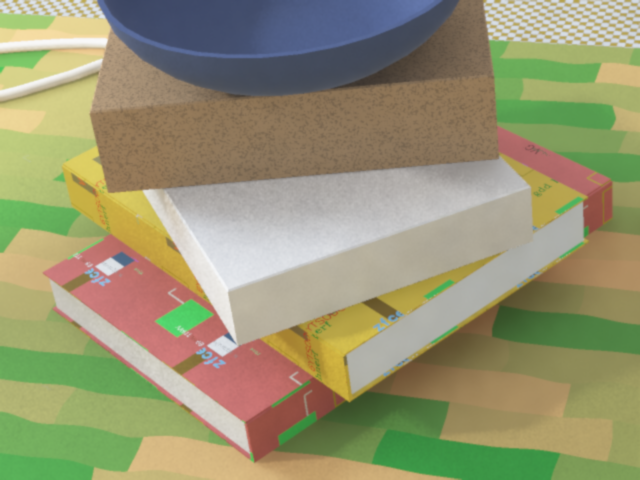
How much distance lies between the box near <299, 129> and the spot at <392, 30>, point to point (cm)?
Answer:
8.7
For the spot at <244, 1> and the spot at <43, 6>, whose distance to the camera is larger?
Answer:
spot at <43, 6>
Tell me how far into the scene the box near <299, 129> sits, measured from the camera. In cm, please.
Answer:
76.0
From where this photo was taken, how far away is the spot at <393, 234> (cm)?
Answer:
73.2
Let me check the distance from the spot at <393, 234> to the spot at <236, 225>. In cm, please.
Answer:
7.5
